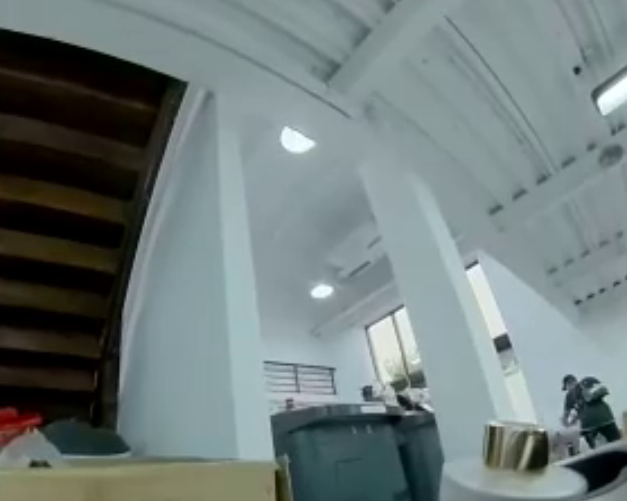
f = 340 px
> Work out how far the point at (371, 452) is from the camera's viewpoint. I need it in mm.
981 mm.
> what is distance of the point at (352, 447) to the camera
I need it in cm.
94.0 cm.
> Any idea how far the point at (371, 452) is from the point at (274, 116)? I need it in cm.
151.4 cm.
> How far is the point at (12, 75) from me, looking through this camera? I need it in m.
1.151 m.
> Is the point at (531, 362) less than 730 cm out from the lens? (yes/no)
Yes.
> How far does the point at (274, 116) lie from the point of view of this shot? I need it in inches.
65.6 in.
